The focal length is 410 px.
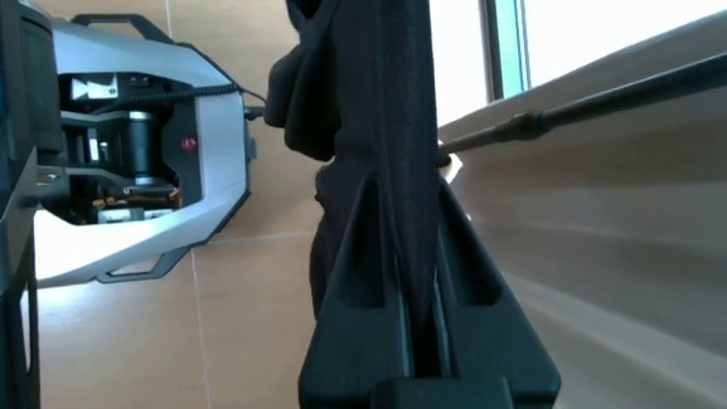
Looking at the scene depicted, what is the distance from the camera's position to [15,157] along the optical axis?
1.039 ft

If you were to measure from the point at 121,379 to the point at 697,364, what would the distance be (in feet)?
4.37

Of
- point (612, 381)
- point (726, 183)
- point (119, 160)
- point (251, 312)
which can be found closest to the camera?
point (726, 183)

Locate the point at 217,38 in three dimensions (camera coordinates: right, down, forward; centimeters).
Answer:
(-39.1, -44.6, 107.9)

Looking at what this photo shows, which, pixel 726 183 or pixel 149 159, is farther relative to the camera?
pixel 149 159

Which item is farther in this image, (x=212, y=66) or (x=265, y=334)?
(x=265, y=334)

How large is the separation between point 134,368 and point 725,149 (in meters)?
1.39

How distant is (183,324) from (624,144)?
3.840 feet

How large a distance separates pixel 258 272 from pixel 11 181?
3.005 ft

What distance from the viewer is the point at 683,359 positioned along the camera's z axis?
539 millimetres

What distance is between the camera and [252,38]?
1093 mm

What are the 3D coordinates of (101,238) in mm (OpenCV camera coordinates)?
(-553, 72, 859)

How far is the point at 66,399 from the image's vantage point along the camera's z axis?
1142 millimetres

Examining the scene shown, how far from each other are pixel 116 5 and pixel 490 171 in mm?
1054

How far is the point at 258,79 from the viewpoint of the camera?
3.632 feet

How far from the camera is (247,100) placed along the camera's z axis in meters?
0.92

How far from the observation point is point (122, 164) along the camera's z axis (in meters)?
0.90

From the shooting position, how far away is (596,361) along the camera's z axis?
70.1cm

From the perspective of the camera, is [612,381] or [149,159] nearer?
[612,381]

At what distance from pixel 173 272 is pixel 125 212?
31.0cm

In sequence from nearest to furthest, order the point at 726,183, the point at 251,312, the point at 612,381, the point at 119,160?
the point at 726,183 → the point at 612,381 → the point at 119,160 → the point at 251,312

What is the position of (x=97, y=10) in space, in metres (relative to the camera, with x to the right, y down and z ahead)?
(-0.680, -0.497, 1.027)

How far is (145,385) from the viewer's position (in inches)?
46.20
